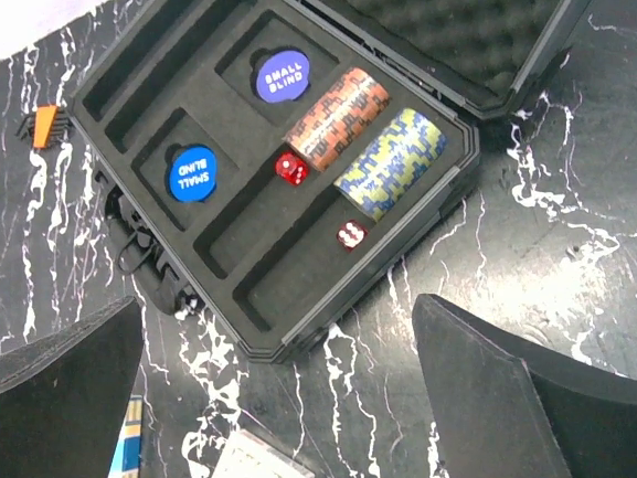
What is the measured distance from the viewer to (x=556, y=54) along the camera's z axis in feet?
0.902

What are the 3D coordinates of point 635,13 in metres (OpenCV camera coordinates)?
(0.212, -0.151, 0.335)

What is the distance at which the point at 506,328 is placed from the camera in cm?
31.7

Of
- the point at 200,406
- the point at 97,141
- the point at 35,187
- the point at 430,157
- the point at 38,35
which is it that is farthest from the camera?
the point at 38,35

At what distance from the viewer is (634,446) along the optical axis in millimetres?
59

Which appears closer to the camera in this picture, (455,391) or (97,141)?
(455,391)

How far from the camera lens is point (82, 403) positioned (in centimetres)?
10.0

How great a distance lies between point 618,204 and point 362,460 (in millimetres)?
234

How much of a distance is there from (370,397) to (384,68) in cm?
22.5

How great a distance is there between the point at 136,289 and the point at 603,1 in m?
0.430

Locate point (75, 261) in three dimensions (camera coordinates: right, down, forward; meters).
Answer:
(-0.245, 0.022, 0.465)

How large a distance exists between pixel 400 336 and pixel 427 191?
0.104m

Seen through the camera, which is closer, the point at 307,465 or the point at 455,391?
the point at 455,391

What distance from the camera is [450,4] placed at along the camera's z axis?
292 mm

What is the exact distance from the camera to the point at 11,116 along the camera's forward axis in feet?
1.836

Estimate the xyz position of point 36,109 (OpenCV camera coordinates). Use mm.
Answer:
(-335, -154, 545)

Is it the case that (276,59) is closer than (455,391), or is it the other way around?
(455,391)

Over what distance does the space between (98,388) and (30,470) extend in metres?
0.031

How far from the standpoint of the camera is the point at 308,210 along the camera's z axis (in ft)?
1.077

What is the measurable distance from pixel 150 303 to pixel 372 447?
0.742 ft

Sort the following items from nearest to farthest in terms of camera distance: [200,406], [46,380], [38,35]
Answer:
[46,380]
[200,406]
[38,35]

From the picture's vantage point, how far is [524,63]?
0.268m

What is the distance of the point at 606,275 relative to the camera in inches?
11.98
